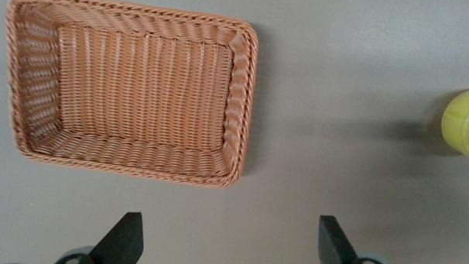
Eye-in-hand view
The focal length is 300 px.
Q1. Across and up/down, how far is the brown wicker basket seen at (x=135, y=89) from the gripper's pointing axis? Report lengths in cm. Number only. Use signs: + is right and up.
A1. [-17.5, 8.0]

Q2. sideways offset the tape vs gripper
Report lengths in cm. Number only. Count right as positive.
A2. 32.9

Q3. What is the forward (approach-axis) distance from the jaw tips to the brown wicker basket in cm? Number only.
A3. 32.4

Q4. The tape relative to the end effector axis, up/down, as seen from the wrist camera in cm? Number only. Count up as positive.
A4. 4.3

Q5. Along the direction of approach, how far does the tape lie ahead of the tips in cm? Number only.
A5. 28.9

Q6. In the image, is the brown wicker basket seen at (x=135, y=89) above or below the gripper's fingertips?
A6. above

